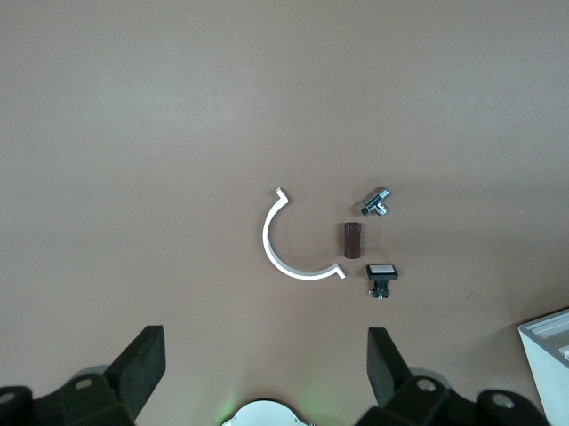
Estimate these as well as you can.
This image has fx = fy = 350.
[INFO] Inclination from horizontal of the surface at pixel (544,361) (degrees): 87°
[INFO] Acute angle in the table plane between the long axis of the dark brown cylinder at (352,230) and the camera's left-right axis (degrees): 88°
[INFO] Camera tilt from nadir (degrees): 13°
